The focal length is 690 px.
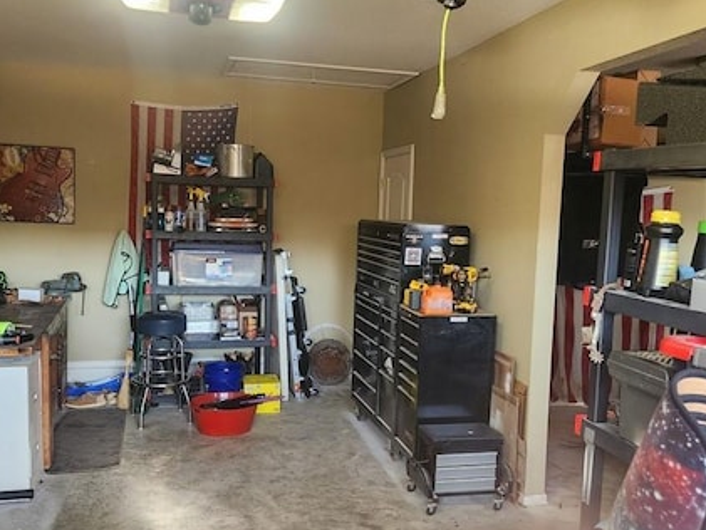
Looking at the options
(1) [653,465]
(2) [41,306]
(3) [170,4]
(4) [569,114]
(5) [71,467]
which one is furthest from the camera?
(2) [41,306]

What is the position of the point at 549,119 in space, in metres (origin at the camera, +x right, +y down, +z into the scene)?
(0.95, -0.70, 3.41)

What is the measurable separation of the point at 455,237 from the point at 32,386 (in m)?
2.45

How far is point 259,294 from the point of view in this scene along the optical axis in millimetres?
5325

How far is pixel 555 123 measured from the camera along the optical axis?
11.1ft

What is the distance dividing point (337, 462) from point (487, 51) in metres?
2.59

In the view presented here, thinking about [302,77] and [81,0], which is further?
[302,77]

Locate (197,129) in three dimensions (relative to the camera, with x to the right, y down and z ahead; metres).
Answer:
(-1.23, -1.06, 5.50)

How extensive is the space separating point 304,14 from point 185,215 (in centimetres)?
216

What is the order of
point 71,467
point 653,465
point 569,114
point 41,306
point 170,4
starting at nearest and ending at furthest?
point 653,465
point 170,4
point 569,114
point 71,467
point 41,306

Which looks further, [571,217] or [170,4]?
[571,217]

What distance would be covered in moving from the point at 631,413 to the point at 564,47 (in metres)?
2.04

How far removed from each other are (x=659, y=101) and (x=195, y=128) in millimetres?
4161

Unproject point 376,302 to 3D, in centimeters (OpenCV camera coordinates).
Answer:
(16, 26, 467)

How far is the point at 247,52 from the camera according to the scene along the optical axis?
4571 millimetres

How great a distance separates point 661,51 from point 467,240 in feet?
5.34

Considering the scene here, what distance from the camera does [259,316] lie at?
550cm

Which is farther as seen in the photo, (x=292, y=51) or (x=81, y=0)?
(x=292, y=51)

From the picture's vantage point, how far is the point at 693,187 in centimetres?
346

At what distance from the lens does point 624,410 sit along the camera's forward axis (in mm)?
1845

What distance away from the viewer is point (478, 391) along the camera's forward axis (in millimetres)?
3925

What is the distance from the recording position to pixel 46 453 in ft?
12.7

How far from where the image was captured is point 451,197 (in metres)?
4.53
